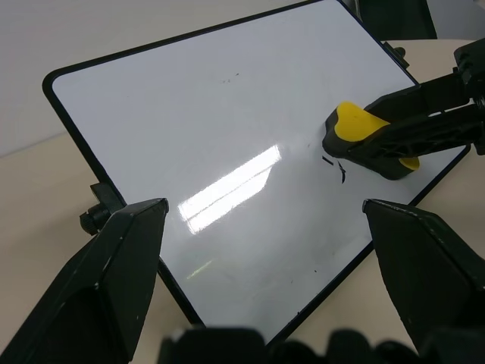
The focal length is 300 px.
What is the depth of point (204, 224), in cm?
17.0
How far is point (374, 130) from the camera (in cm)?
20.7
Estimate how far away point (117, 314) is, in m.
0.065
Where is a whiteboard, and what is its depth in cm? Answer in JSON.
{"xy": [206, 121], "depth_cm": 19.7}
